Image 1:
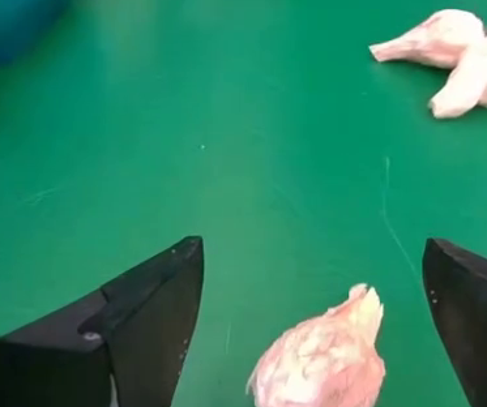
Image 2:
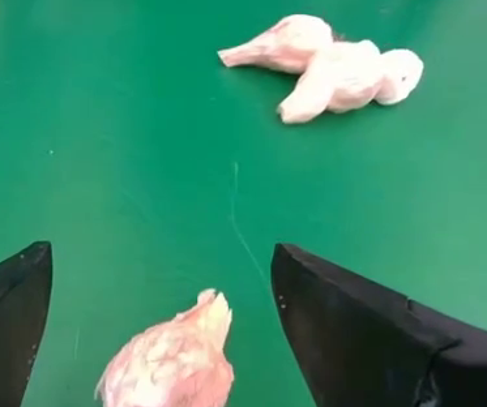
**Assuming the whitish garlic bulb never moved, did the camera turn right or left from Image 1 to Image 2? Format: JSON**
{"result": "right"}

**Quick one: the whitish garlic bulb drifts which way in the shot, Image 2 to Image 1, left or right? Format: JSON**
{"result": "right"}

